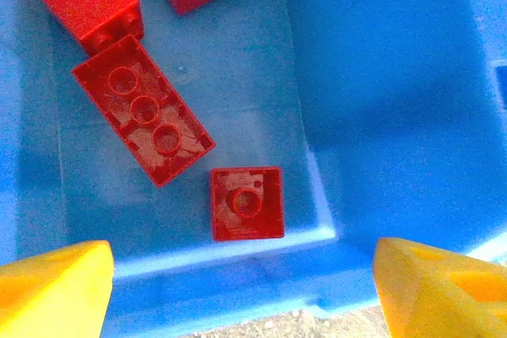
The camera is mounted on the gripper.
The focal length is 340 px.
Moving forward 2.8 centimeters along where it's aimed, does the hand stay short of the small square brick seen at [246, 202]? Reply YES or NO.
YES
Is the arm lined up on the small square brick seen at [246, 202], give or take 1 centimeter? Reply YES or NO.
NO
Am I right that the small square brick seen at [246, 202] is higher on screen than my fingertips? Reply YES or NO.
YES
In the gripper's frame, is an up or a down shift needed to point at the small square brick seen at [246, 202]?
down
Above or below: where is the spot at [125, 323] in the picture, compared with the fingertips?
below
